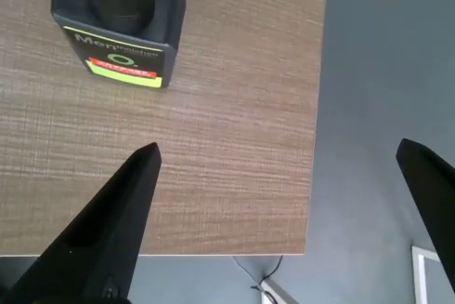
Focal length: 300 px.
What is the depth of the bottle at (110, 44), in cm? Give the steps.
Real span: about 6.4 cm
Edges: (71, 44), (178, 44)
Span in pixels = 178 - 71 = 107 px
Distance = focal length * real span / span in pixels = 300 * 6.4 / 107 = 17.9 cm
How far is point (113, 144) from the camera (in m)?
0.24
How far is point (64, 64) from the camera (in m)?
0.23
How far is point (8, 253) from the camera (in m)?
0.22
